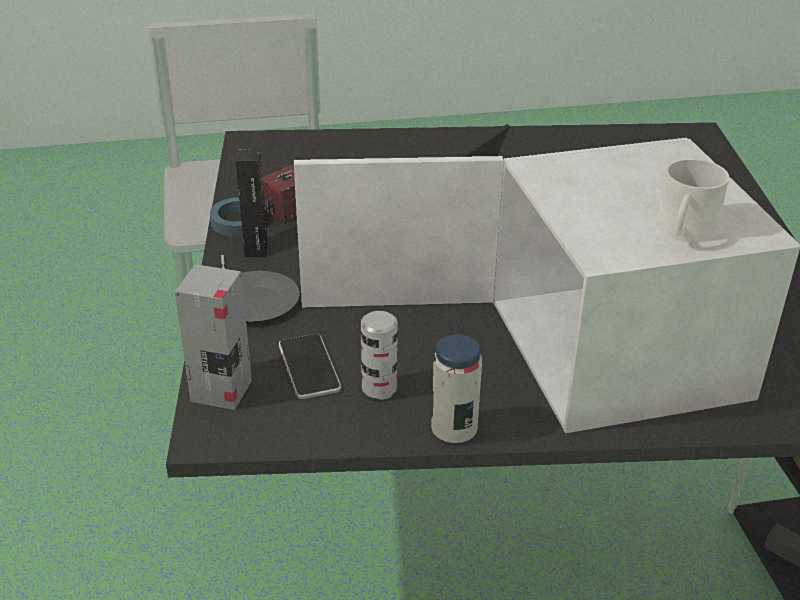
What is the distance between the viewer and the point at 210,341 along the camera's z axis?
57.89 inches

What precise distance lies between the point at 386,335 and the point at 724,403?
0.521m

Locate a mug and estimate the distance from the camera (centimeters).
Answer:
[690, 203], 138.2 centimeters

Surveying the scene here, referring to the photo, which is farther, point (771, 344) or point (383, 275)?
point (383, 275)

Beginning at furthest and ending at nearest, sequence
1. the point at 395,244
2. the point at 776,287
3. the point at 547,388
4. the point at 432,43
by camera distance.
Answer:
the point at 432,43 → the point at 395,244 → the point at 547,388 → the point at 776,287

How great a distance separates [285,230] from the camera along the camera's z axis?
76.71 inches

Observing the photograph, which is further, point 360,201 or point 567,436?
point 360,201

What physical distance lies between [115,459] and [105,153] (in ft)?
5.367

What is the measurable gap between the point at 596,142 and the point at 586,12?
189.0 centimetres

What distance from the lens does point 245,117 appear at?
275.0 centimetres

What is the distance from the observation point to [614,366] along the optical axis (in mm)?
1450

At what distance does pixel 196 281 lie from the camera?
1.453 meters

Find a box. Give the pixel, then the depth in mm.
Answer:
[252,202], 1806 mm

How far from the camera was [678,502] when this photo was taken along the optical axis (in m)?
2.433

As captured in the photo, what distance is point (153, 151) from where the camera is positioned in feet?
12.586

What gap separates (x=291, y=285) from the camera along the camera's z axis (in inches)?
69.95

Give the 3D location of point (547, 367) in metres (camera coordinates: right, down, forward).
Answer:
(0.230, 0.105, 1.613)

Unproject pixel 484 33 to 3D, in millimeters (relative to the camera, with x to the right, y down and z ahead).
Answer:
(321, -1012, 3932)

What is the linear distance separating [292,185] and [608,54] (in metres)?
2.487
